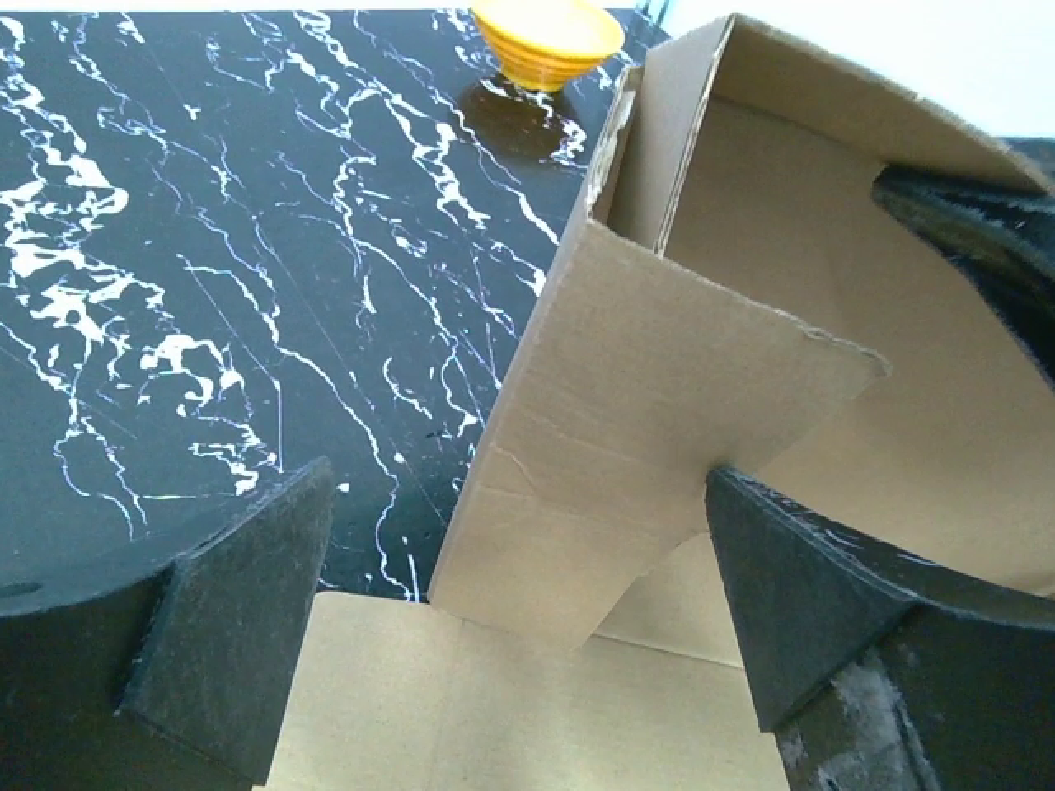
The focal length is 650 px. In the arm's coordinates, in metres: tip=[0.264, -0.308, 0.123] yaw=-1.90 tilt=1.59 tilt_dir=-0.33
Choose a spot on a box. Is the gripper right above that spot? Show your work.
Box: at (737, 312)
Where the gripper would land: (445, 653)
Offset right in the image ≈ 0.024 m
Offset up in the image ≈ 0.001 m
Image right, in the arm's axes = (cos(yaw), sin(yaw)) = (cos(-1.90), sin(-1.90)) = (-0.323, -0.946)
Image up, in the arm's axes = (-sin(yaw), cos(yaw)) = (0.946, -0.323)
Move = offset right × image right + offset up × image up = 0.024 × (-0.323, -0.946) + 0.001 × (0.946, -0.323) = (-0.007, -0.023) m
Target = tip + move = (0.264, -0.308) + (-0.007, -0.023) = (0.257, -0.331) m
Length of the move = √((-0.007)² + (-0.023)²) = 0.024 m
Lined up (within 0.02 m)? 0.024 ≥ 0.02, so no
